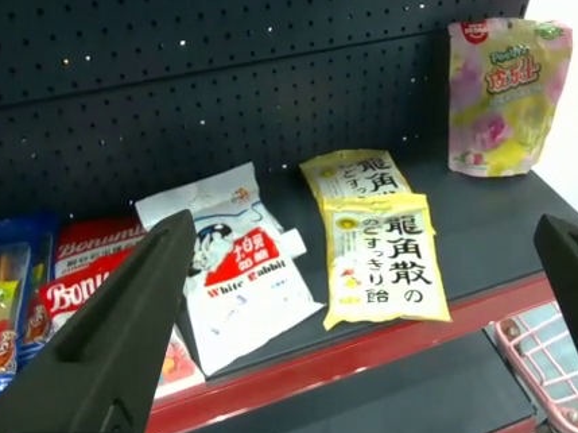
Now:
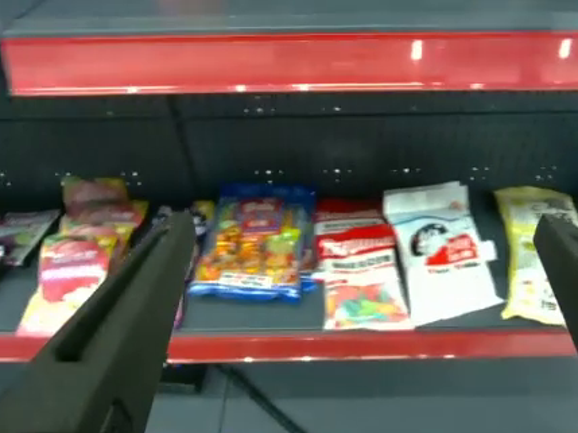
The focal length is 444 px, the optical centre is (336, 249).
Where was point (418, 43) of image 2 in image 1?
out of view
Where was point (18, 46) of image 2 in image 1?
out of view
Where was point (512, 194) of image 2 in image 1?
[320, 164]
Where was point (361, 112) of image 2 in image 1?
[66, 91]
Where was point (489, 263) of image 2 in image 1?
[296, 260]
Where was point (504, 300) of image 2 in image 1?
[324, 304]
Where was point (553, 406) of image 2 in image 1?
[438, 393]
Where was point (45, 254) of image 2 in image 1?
out of view
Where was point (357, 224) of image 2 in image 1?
[112, 251]
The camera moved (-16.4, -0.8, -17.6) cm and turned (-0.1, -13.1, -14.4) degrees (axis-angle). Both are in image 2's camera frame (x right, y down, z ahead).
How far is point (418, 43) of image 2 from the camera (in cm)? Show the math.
Match in image 1: out of view, so can't triangulate
Depth ≈ 31.6 cm
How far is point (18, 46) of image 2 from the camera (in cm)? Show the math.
Match in image 1: out of view, so can't triangulate
Depth ≈ 32.3 cm
